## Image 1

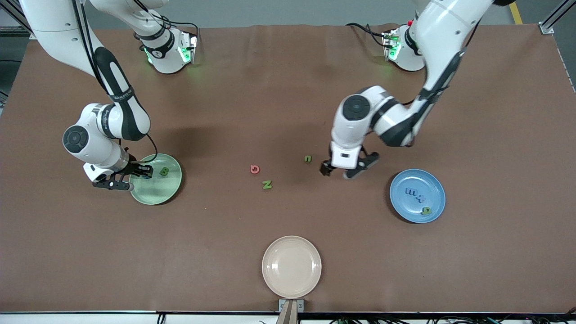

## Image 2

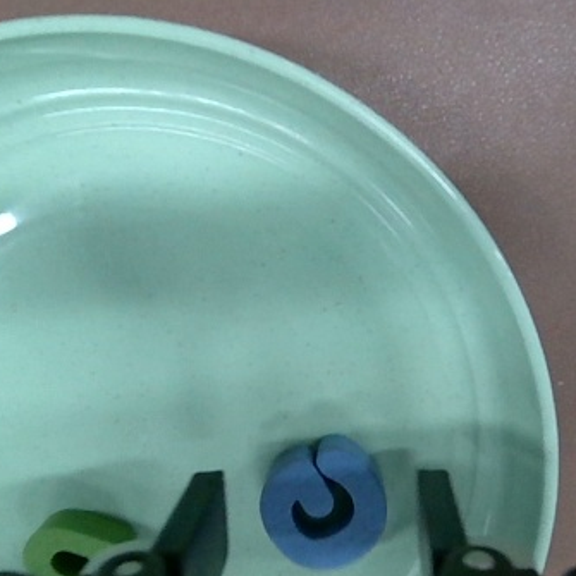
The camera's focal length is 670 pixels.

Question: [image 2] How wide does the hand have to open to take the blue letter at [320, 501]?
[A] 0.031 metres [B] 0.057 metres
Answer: [A] 0.031 metres

